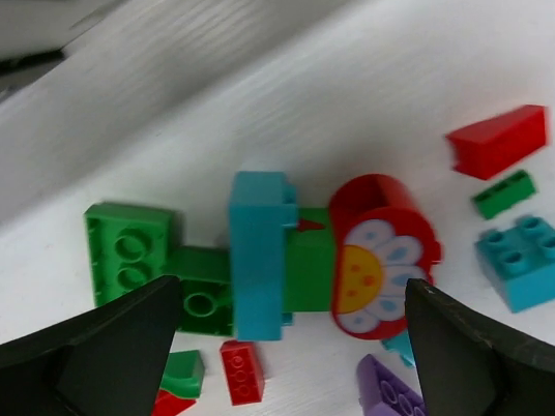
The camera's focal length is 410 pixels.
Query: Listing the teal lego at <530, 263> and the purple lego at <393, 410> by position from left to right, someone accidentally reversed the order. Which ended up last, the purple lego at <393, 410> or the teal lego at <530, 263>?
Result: the purple lego
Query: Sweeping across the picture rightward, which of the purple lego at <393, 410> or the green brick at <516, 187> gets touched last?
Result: the green brick
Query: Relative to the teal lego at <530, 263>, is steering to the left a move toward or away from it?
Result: away from
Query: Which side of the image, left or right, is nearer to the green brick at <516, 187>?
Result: right
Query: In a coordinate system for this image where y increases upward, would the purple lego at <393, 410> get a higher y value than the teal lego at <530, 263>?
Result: no
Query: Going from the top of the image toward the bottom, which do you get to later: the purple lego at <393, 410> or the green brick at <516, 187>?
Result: the purple lego
